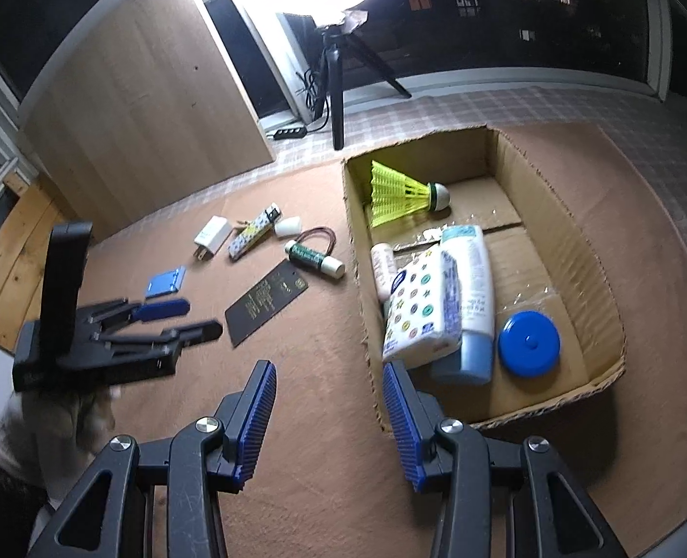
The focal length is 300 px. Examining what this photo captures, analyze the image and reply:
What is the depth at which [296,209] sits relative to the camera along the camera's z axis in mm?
370

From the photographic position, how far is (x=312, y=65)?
429 millimetres

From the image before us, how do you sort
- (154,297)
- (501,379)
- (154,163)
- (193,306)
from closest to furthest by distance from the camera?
(501,379) < (193,306) < (154,297) < (154,163)

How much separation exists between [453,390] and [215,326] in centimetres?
19.0

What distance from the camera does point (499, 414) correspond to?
0.18m

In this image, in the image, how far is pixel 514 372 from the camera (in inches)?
7.17

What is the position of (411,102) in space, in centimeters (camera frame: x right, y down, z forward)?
(12.3, -31.4, 46.3)

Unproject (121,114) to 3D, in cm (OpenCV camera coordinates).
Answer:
(-39.8, -30.6, 37.8)

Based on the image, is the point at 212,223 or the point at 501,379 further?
the point at 212,223

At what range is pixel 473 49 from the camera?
424 millimetres

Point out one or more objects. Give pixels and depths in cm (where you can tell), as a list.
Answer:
- white-and-blue tube (471, 294): 20.0 cm
- cardboard box (586, 265): 16.8 cm
- blue round lid (528, 343): 18.4 cm
- wooden panel (142, 118): 39.1 cm
- ring-light tripod (337, 94)
- yellow shuttlecock (400, 191): 27.2 cm

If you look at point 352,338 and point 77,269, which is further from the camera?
point 352,338

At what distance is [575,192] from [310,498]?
1.313 feet

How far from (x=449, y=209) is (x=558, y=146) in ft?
0.71

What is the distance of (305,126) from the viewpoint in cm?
51.1

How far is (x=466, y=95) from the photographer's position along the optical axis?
439 mm

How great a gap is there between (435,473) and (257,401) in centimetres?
5.9

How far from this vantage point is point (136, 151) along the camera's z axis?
438mm
